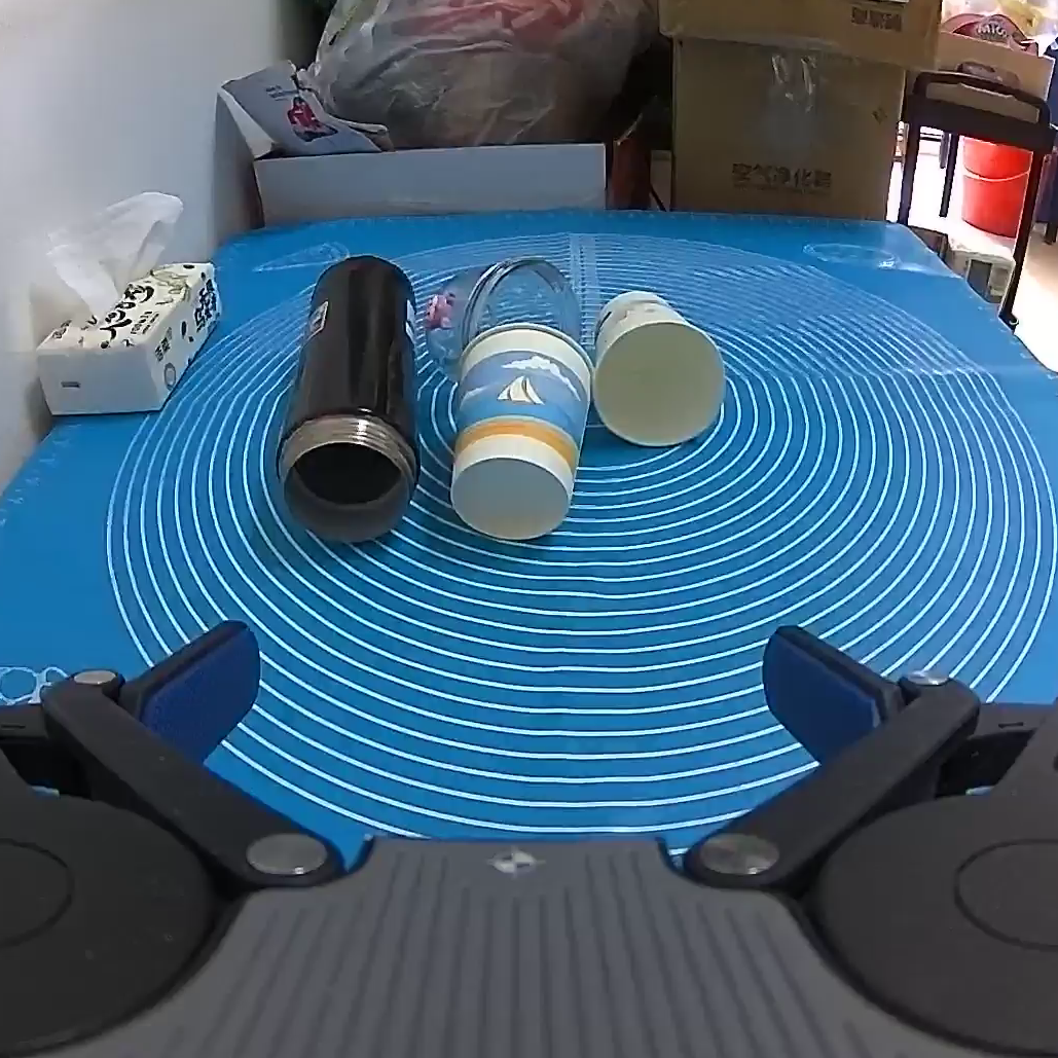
the black flask at pixel (350, 423) breadth (centimetres): 6.0
distance the white paper cup at pixel (658, 372) to the tissue box at pixel (128, 358) (centimetres): 31.7
